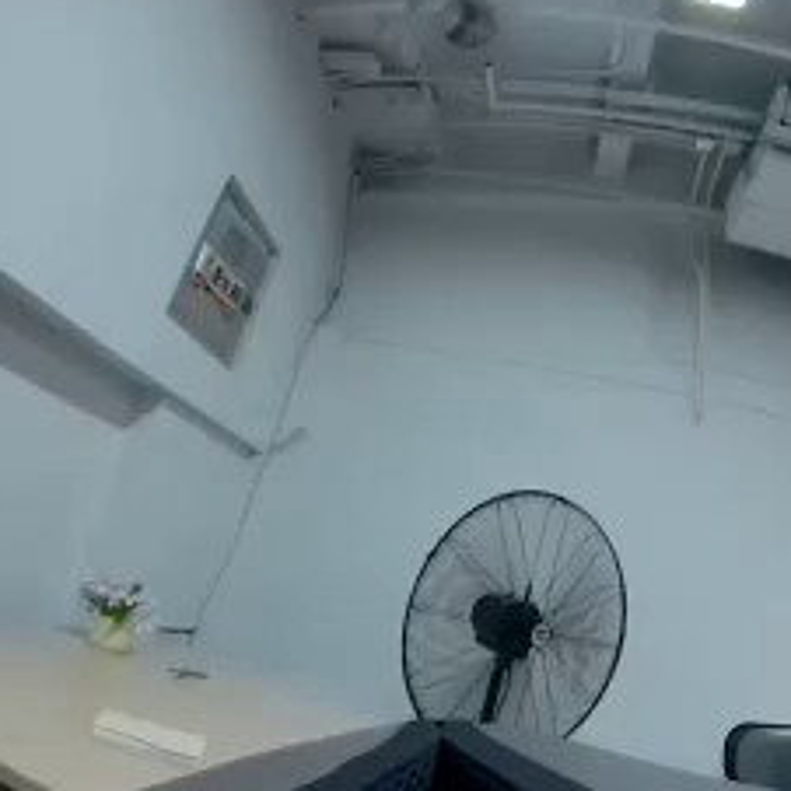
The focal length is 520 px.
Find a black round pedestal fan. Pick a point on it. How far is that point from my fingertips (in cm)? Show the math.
Where the fingertips would meet: at (467, 700), depth ≈ 11.0 cm
Black round pedestal fan: at (512, 631), depth ≈ 147.7 cm
Forward = object depth - fingertip depth = 147.7 - 11.0 = 136.7 cm
Right of the fingertips ≈ 23.0 cm
Down from the fingertips ≈ 45.0 cm
Distance = √(forward² + right² + down²) = √(136.7² + 23.0² + 45.0²) = 145.7 cm
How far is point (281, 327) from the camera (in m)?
2.245
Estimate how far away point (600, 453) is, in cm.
219.4
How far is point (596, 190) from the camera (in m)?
2.424
